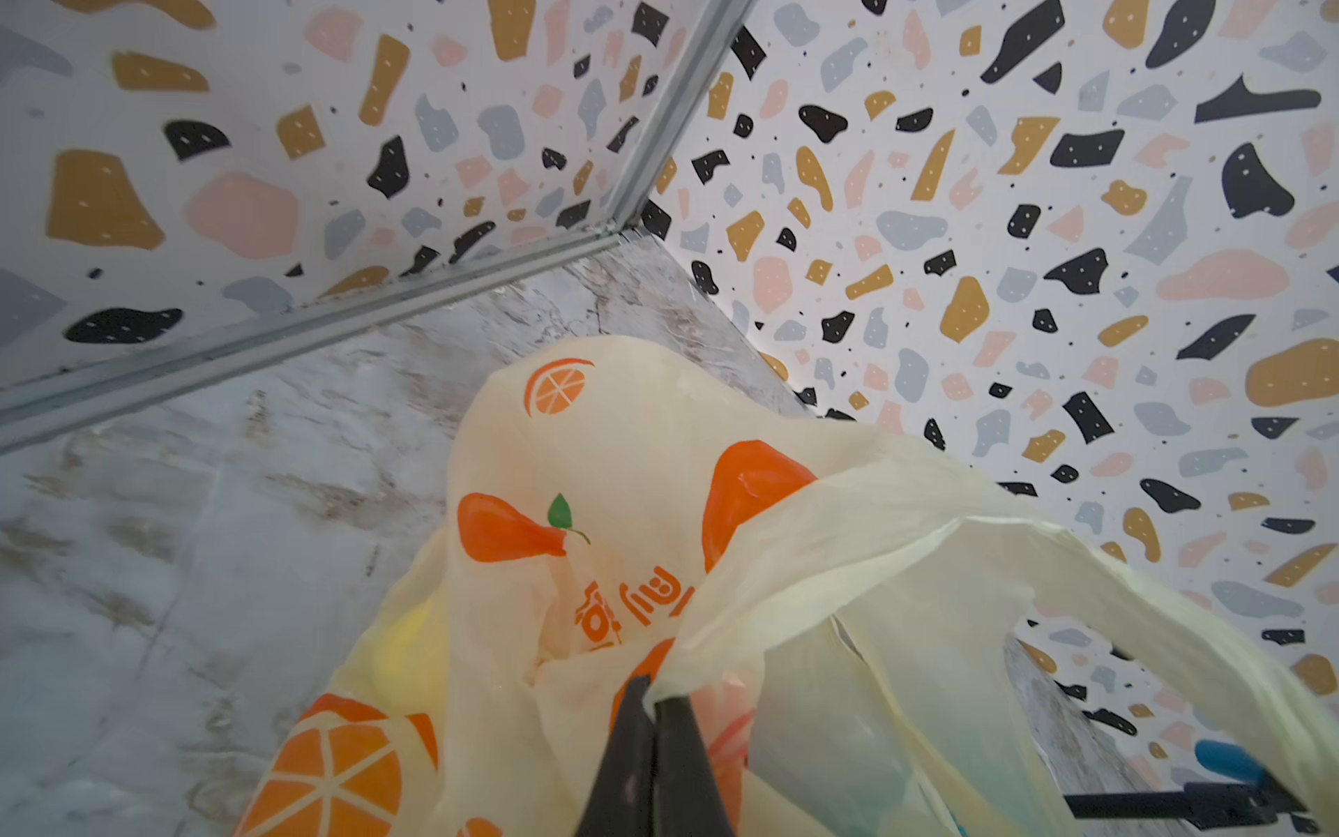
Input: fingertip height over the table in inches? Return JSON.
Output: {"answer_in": 7.7}
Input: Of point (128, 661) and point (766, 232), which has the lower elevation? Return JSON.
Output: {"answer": "point (128, 661)"}
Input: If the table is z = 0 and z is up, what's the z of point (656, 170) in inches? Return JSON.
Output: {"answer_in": 2.0}
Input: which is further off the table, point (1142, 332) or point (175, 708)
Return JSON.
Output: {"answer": "point (1142, 332)"}
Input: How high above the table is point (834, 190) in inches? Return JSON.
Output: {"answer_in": 6.6}
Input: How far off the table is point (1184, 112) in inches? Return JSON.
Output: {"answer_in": 14.4}
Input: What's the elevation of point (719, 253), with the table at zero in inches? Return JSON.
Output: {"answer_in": 1.2}
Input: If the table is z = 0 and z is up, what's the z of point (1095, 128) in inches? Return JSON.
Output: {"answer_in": 12.9}
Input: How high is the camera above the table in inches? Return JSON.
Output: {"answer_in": 11.2}
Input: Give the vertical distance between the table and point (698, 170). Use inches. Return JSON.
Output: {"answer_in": 3.2}
